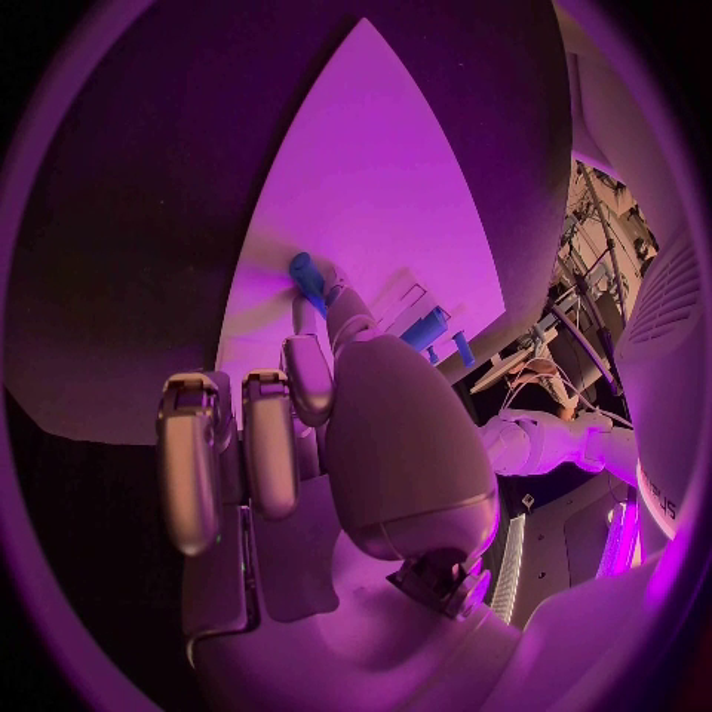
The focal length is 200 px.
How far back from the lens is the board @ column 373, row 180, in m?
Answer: The depth is 0.088 m.
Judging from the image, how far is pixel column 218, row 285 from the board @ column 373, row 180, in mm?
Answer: Looks like 100 mm.
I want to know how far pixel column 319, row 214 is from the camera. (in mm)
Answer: It's roughly 93 mm from the lens.
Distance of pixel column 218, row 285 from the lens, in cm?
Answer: Looks like 10.4 cm.
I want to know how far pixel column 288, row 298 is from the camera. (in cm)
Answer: Approximately 12.9 cm.
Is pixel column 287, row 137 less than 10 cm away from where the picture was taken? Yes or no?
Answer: Yes
